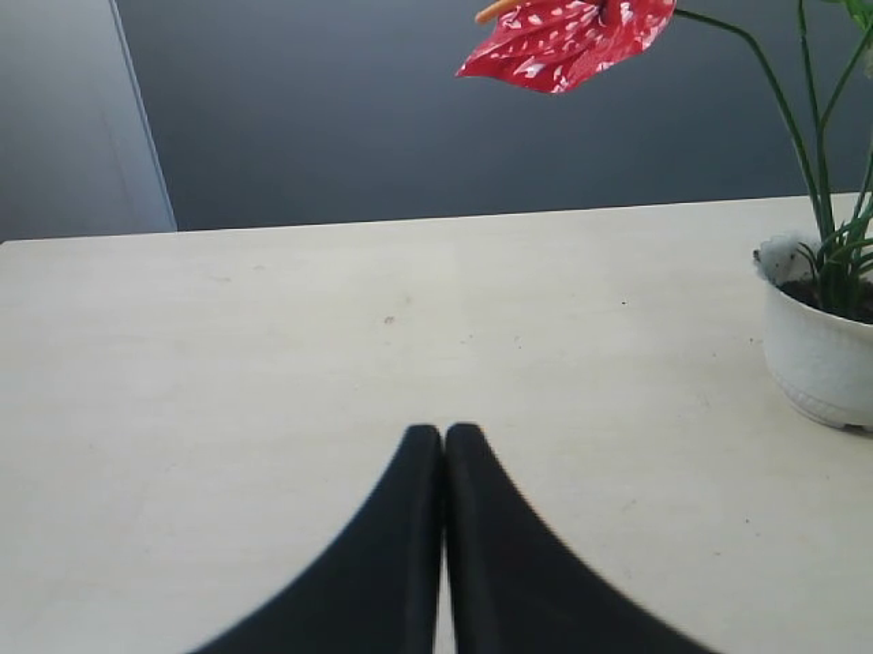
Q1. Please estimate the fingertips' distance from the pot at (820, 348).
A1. ~35.4 cm

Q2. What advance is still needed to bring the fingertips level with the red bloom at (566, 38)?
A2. ~24.7 cm

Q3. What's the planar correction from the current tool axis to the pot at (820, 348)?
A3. right: 22.3 cm, then down: 9.4 cm

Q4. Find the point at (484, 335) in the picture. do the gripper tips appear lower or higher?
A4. lower

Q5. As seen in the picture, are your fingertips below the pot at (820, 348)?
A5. yes

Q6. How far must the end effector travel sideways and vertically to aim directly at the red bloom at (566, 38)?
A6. right: 6.2 cm, then up: 7.4 cm

